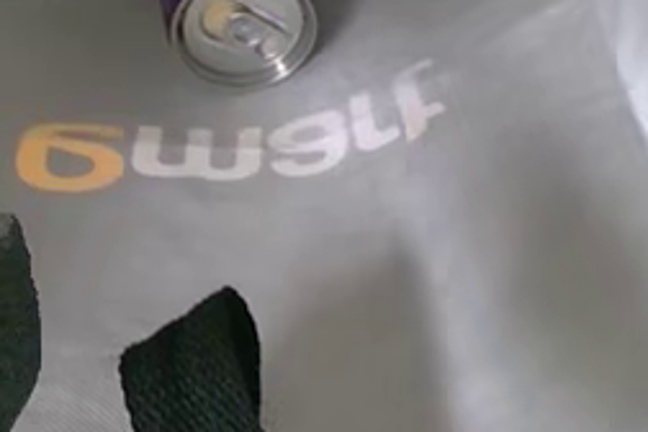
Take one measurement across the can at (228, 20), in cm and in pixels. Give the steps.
True size ≈ 5.5 cm
Endpoints: (168, 35), (311, 1)
Size in the image = √((311 - 168)² + (35 - 1)²) = 147 px
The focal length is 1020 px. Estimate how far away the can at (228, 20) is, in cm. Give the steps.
Depth = focal length × true size / size in the image = 1020 × 5.5 / 147 = 38.2 cm
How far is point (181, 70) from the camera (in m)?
0.395
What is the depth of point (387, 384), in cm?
26.8
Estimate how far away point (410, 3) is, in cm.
40.1
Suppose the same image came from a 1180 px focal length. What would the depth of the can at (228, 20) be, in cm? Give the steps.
Depth = focal length × true size / size in the image = 1180 × 5.5 / 147 = 44.1 cm
